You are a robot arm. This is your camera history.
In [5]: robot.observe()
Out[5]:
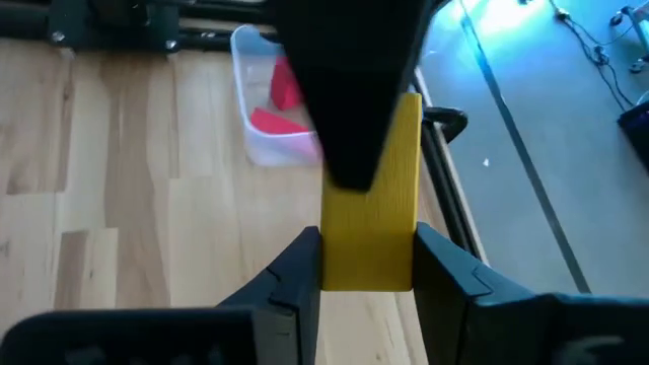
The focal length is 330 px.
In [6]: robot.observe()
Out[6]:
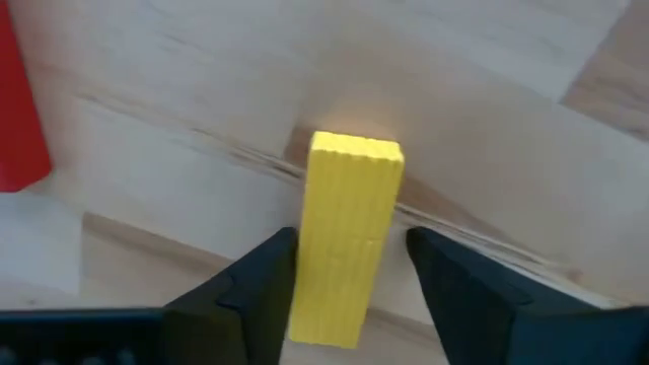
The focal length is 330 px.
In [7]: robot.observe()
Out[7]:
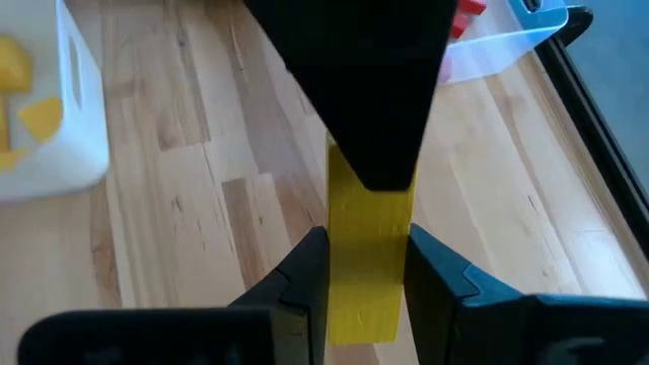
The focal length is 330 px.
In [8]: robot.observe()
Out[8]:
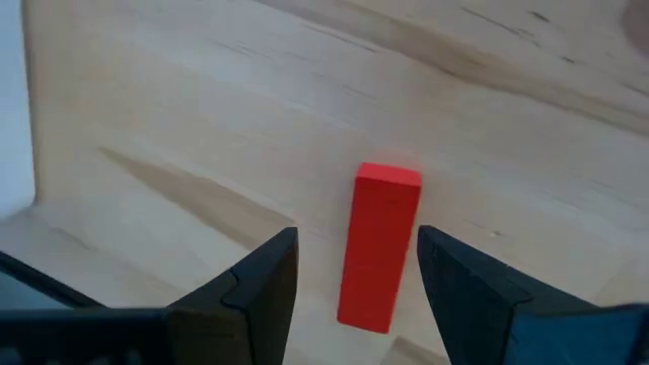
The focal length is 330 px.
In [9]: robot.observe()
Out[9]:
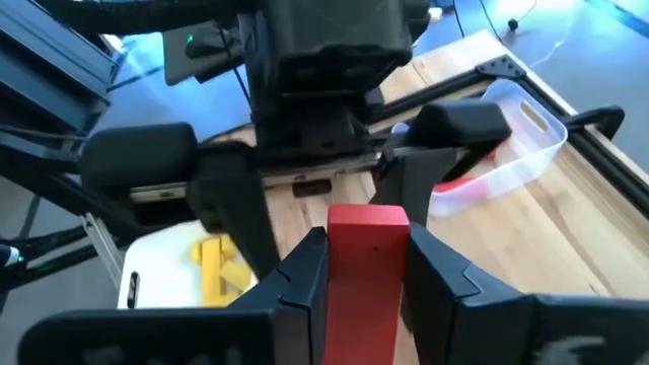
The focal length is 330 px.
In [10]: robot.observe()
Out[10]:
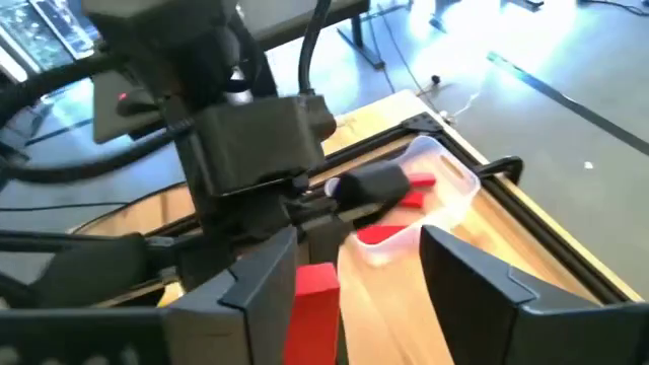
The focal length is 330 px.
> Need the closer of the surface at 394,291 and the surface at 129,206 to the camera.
That would be the surface at 394,291.
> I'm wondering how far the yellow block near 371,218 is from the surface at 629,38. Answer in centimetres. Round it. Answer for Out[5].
Around 363 centimetres.
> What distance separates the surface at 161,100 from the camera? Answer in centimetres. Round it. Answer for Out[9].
About 240 centimetres.
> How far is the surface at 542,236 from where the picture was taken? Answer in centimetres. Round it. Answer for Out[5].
It's about 163 centimetres away.
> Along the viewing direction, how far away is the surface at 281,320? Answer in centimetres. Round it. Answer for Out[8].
About 8 centimetres.
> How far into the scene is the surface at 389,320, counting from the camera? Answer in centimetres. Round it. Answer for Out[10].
Around 44 centimetres.
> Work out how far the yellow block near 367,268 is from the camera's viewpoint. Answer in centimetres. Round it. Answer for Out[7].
Looks like 10 centimetres.
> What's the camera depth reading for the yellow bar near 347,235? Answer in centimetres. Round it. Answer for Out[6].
Its depth is about 8 centimetres.
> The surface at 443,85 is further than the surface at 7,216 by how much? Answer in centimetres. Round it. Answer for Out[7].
The surface at 443,85 is farther by 13 centimetres.
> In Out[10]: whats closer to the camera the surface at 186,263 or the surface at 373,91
The surface at 186,263 is in front.
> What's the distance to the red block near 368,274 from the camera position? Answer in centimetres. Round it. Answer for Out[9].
Roughly 10 centimetres.
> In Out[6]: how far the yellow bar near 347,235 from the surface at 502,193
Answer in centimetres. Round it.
About 5 centimetres apart.
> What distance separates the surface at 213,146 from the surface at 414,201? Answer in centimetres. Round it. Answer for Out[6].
Estimated: 6 centimetres.
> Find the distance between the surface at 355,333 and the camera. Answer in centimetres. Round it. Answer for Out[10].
Roughly 44 centimetres from the viewpoint.
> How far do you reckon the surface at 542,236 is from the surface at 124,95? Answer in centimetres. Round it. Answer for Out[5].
184 centimetres or so.
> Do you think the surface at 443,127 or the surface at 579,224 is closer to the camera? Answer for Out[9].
Going with the surface at 443,127.
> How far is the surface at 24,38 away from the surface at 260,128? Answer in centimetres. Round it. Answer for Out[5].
~27 centimetres
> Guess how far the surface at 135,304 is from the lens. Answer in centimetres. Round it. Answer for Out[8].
22 centimetres from the camera.
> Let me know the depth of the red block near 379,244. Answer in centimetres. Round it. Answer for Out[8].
Its depth is about 13 centimetres.
